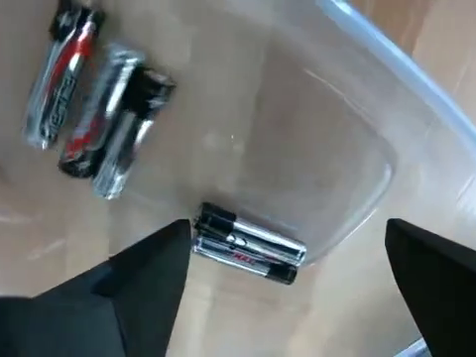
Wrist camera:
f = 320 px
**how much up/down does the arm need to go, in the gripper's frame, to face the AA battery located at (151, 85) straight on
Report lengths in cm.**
4.8 centimeters up

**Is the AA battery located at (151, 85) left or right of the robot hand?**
Left

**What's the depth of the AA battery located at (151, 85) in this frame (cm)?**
About 9.3 centimeters

